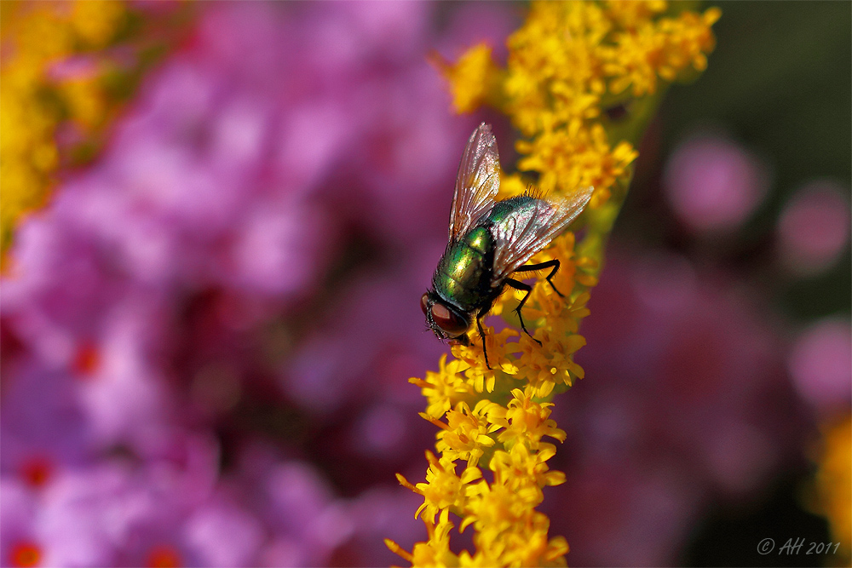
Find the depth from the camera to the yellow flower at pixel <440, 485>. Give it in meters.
0.05 meters
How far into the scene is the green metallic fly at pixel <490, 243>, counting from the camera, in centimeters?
6 centimeters
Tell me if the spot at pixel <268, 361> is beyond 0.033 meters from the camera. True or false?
True
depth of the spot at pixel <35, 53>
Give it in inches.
3 inches
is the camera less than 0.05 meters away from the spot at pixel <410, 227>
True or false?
False
